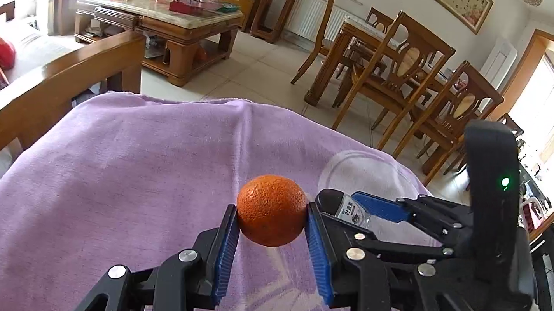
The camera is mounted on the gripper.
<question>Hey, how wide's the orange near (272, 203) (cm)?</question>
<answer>3.4 cm.</answer>
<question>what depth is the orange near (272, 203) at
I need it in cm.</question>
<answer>11.2 cm.</answer>
